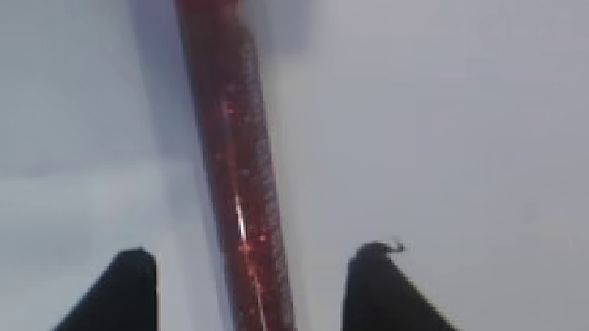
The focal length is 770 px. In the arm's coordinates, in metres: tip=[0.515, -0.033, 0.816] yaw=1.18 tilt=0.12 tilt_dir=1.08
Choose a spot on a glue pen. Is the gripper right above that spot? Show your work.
Glue pen: pixel (230, 158)
Going straight down, the gripper lands at: (225, 180)
Error right in the picture ~ 0.001 m
Error up in the picture ~ 0.005 m
Picture right, in the arm's axes = (cos(yaw), sin(yaw)) = (cos(1.18), sin(1.18)) = (0.381, 0.925)
Picture up, in the arm's axes = (-sin(yaw), cos(yaw)) = (-0.925, 0.381)
Move = error right * picture right + error up * picture up = 0.001 * (0.381, 0.925) + 0.005 * (-0.925, 0.381) = (-0.004, 0.003) m
New position = tip + move = (0.515, -0.033) + (-0.004, 0.003) = (0.511, -0.030) m
Distance to move = sqrt((-0.004)**2 + 0.003**2) = 0.005 m
Lined up (within 0.02 m)? 0.005 < 0.02, so yes
